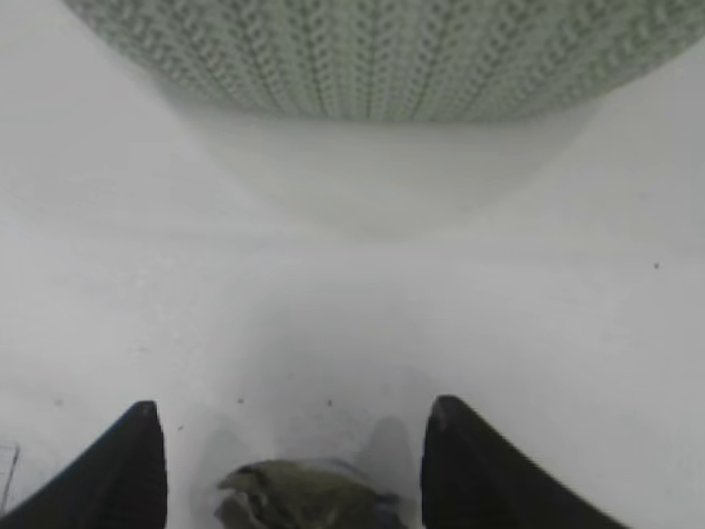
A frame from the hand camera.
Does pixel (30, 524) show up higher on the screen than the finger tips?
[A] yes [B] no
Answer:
[B] no
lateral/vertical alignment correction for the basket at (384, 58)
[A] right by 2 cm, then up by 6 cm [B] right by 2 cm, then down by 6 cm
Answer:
[A] right by 2 cm, then up by 6 cm
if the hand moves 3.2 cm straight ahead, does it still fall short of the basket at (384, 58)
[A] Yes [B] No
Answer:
[B] No
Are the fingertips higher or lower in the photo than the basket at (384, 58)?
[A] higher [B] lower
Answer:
[B] lower
